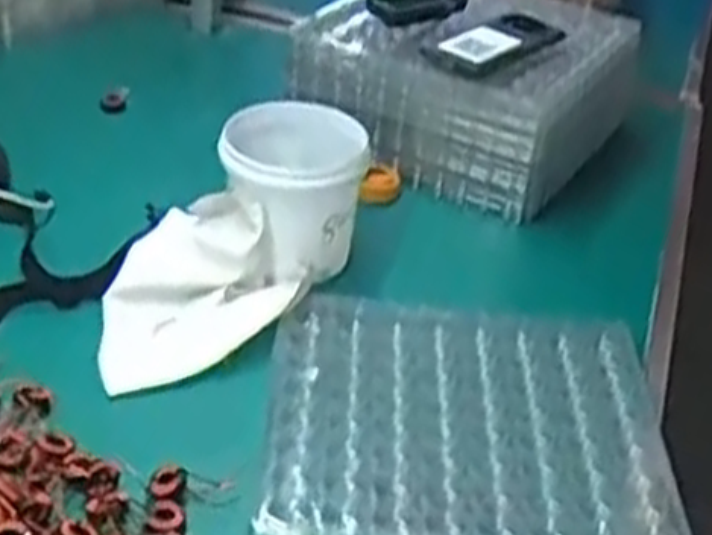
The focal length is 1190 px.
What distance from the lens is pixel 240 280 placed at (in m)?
0.967

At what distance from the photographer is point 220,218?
3.224ft

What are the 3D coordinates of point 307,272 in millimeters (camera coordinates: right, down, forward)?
(-39, 5, 965)

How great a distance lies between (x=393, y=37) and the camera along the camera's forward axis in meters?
1.162

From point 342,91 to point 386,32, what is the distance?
72 millimetres

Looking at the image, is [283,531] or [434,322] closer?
[283,531]

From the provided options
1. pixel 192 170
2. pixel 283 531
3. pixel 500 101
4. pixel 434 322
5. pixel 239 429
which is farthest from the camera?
pixel 192 170

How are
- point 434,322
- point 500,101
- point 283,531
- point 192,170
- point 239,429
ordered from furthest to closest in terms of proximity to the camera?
point 192,170
point 500,101
point 434,322
point 239,429
point 283,531

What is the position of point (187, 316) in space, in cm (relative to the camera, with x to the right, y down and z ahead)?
(-13.5, 4.0, 95.1)

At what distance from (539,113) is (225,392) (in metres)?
0.408

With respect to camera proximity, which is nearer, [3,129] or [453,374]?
[453,374]

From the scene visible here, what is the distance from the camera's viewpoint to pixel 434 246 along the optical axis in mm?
1158

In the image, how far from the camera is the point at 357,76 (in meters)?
1.147

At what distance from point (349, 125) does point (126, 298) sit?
23.5 centimetres

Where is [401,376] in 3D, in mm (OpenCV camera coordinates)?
(35, 83, 903)

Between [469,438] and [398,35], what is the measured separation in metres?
0.474

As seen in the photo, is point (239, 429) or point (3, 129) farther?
point (3, 129)

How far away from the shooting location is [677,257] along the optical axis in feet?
3.455

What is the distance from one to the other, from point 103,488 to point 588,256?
1.752ft

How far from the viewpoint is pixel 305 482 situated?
0.793 m

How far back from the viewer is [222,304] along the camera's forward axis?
3.152ft

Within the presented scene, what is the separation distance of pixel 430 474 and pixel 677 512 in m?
0.166

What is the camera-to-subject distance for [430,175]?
115.4 cm
